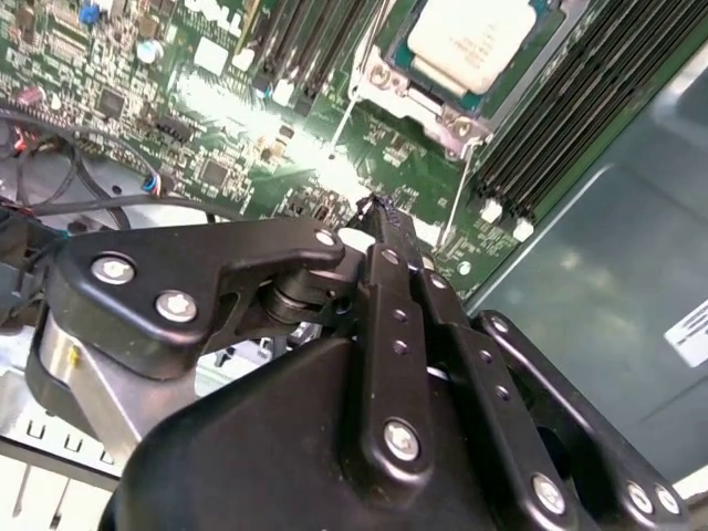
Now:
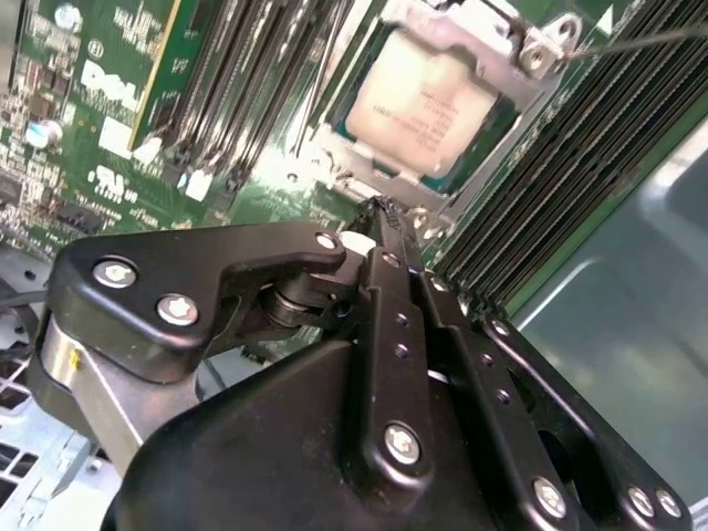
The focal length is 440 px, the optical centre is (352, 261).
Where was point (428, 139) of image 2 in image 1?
[475, 58]
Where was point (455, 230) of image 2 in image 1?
[492, 140]
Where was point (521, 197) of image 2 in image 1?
[550, 109]
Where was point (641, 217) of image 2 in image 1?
[655, 123]
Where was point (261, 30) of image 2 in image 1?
out of view
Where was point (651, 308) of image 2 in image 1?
[659, 189]
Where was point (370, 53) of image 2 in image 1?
out of view
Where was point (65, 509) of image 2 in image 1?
hidden
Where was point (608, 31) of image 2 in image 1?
out of view
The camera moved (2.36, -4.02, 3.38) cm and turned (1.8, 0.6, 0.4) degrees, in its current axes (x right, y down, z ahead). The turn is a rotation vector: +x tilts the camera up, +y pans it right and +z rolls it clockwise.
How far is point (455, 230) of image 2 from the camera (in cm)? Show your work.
Match in image 1: (492, 140)
Lens distortion: small
Without the rotation = (492, 140) rotated by (-1.8, -0.6, -0.4) degrees = (485, 154)
Disparity in y = 154 - 230 = -76 px
Pixels from centre = 154 - 261 = -107 px
Depth = (focal length * move down - pixels from centre * move ahead) / disparity = (440 * (-4.02) - (-107) * 3.38) / (-76) = (-1768.8 - (-361.66)) / (-76) = -1407.14 / (-76) = 18.5 cm
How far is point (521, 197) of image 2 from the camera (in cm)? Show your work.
Match in image 1: (550, 109)
Lens distortion: small
Without the rotation = (550, 109) rotated by (-1.8, -0.6, -0.4) degrees = (541, 124)
Disparity in y = 124 - 197 = -73 px
Pixels from centre = 124 - 261 = -137 px
Depth = (focal length * move down - pixels from centre * move ahead) / disparity = (440 * (-4.02) - (-137) * 3.38) / (-73) = (-1768.8 - (-463.06)) / (-73) = -1305.74 / (-73) = 17.9 cm
